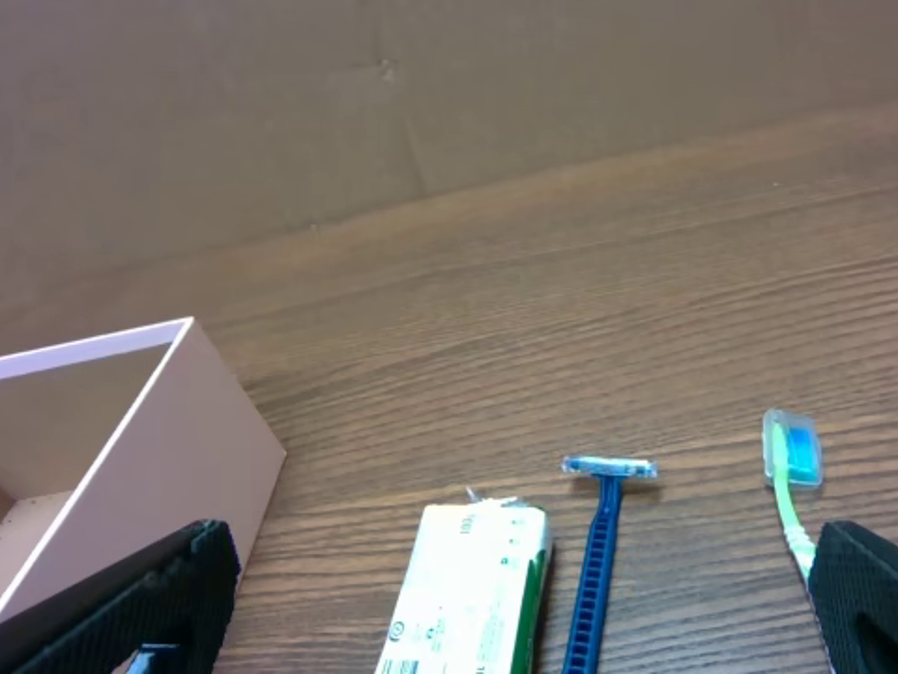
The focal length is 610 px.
**what's the forward distance to the blue razor from the fingertips along the gripper's pointing direction
No need to be exact.**
6 inches

**Which side would I find the blue razor on relative to my fingers, left or right?**
right

